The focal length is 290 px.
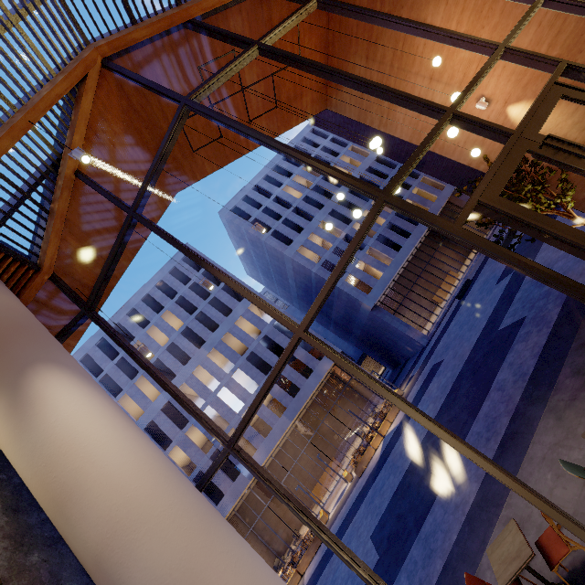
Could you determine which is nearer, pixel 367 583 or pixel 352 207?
pixel 367 583

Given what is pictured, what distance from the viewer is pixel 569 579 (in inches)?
150

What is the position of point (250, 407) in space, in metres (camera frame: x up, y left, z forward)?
(-1.78, 0.64, 4.54)

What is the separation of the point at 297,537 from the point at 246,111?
2977 centimetres

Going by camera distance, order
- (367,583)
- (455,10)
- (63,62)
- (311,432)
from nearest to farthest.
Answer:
(367,583), (63,62), (455,10), (311,432)

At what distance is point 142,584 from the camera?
2.79 meters

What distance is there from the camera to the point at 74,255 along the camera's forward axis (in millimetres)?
6980

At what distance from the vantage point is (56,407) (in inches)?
143

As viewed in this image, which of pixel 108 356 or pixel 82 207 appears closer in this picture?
pixel 82 207

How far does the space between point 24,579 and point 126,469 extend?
143cm

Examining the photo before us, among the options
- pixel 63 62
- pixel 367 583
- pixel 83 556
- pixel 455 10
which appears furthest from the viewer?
pixel 455 10

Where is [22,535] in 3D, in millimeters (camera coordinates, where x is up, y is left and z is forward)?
(-2901, 3228, 3496)

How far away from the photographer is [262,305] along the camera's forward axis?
4.53 m

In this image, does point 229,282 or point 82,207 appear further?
point 82,207

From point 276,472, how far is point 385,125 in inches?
1263

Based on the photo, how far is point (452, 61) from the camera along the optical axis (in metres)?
7.40

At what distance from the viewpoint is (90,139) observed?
6.55 meters

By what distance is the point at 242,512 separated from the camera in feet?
95.6

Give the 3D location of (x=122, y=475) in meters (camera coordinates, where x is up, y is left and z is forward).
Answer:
(-2.06, 1.92, 3.29)

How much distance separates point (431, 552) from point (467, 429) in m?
3.90

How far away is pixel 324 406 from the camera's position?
107 feet

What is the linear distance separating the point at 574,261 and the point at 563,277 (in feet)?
31.9

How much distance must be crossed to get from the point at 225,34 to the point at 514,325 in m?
13.4
